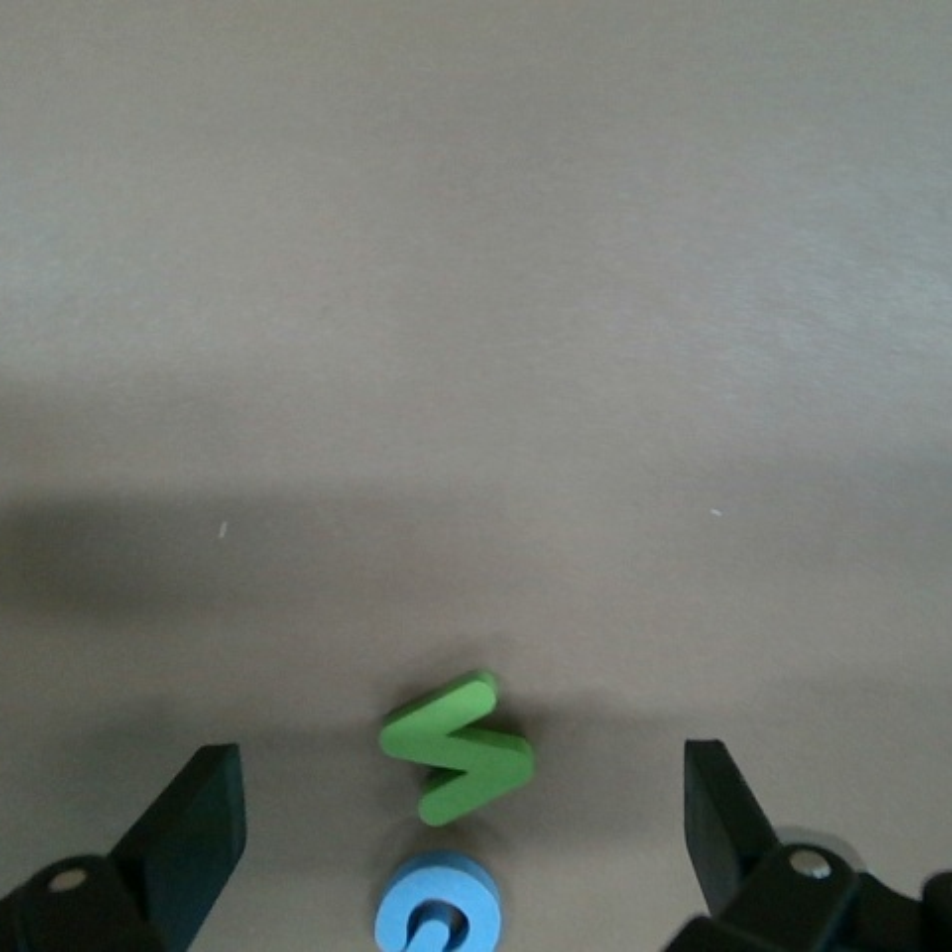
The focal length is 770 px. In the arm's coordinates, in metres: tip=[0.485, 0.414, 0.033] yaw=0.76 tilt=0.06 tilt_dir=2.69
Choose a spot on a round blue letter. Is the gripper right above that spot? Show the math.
Round blue letter: pixel (435, 909)
Going straight down, the gripper lands at: (473, 709)
Error right in the image: about -0.011 m
Error up in the image: about -0.055 m
Image right, in the arm's axes = (cos(yaw), sin(yaw)) = (cos(0.76), sin(0.76)) = (0.725, 0.689)
Image up, in the arm's axes = (-sin(yaw), cos(yaw)) = (-0.689, 0.725)
Move = error right * image right + error up * image up = -0.011 * (0.725, 0.689) + (-0.055) * (-0.689, 0.725) = (0.030, -0.047) m
Target = tip + move = (0.485, 0.414) + (0.030, -0.047) = (0.515, 0.367) m
Length of the move = sqrt(0.030^2 + (-0.047)^2) = 0.056 m
Lined up (within 0.02 m)? 0.056 >= 0.02, so no
